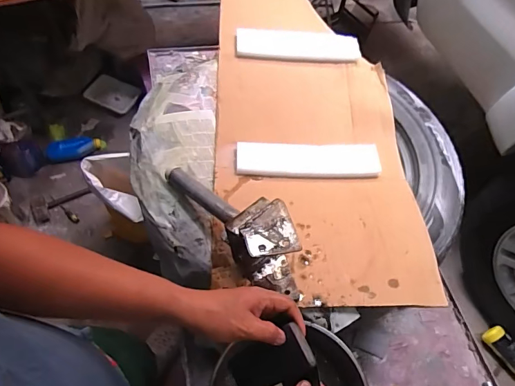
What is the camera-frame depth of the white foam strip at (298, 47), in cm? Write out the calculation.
Opposite edges: (235, 43), (359, 49)
Real span parallel to the image plane ≈ 29.3 cm
Span in the image = √((359 - 235)² + (49 - 43)²) = 124 px
Focal length ≈ 380 px
Depth = focal length · real span / span in the image = 380 · 29.3 / 124 = 89.8 cm
